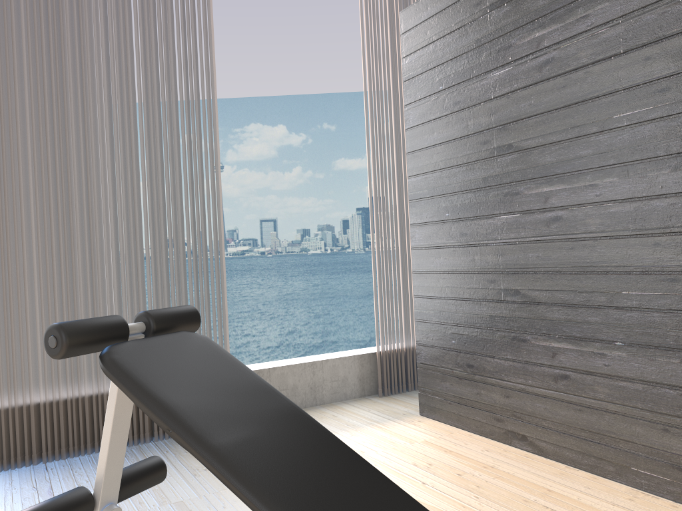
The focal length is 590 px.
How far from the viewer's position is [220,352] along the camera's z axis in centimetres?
153

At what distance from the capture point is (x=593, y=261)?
7.13ft

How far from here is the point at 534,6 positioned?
236 cm

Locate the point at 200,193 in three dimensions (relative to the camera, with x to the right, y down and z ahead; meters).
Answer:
(-0.73, -0.32, 3.04)

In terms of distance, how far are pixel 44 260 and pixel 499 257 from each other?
2.05m

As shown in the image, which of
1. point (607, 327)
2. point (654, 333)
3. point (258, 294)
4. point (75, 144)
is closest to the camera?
point (654, 333)

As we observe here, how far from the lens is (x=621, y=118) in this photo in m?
2.05

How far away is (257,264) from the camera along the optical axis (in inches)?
1273

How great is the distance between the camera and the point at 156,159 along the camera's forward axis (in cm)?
297

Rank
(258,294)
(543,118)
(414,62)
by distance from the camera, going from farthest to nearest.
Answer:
1. (258,294)
2. (414,62)
3. (543,118)

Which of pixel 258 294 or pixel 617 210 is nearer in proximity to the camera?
pixel 617 210

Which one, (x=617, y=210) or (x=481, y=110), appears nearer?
(x=617, y=210)

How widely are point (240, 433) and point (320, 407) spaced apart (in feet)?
7.24

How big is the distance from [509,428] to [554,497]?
21.6 inches

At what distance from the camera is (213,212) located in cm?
307

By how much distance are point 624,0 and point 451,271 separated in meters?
1.35

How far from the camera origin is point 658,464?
6.53 feet

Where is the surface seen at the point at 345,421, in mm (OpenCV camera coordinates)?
(26, 867, 3083)

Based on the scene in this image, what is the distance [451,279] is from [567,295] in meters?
0.68

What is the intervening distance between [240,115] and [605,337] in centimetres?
3189

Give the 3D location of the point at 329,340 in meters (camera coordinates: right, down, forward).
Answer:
(-0.64, 4.69, 32.34)

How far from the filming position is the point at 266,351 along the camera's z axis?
106 ft
